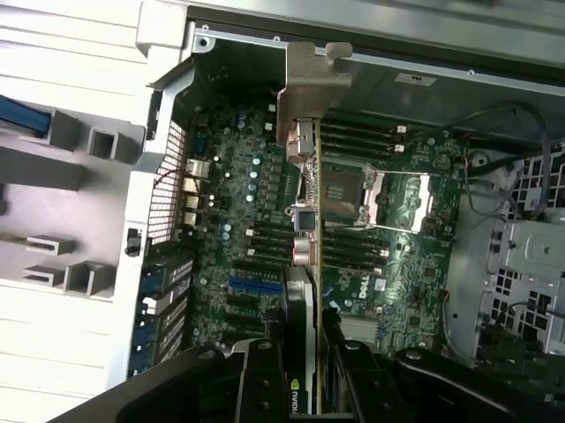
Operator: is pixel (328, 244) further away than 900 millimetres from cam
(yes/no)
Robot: no
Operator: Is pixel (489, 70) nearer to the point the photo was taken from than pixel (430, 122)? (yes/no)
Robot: yes
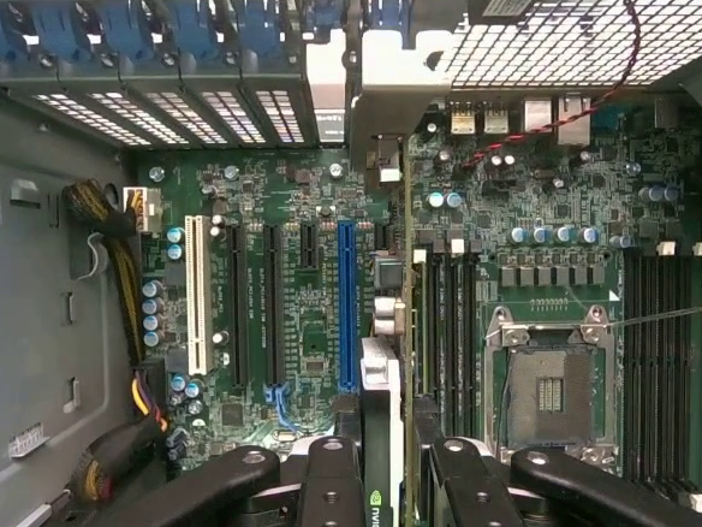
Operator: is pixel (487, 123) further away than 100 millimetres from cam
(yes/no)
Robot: yes
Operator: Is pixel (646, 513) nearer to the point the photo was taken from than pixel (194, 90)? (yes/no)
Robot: yes
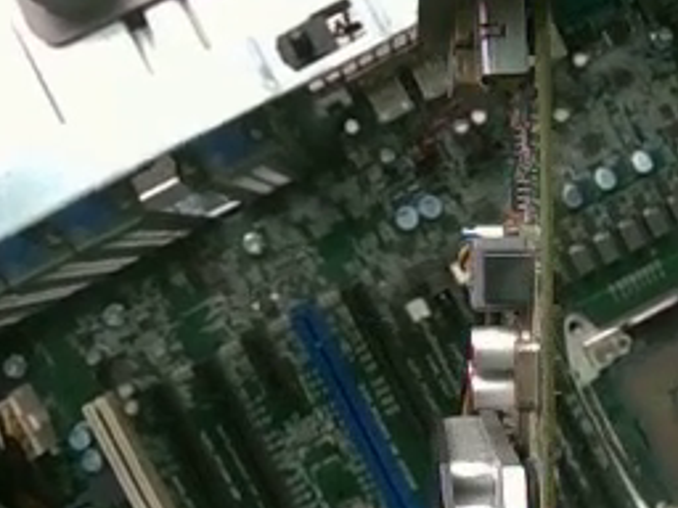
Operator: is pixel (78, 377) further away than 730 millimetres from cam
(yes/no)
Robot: no
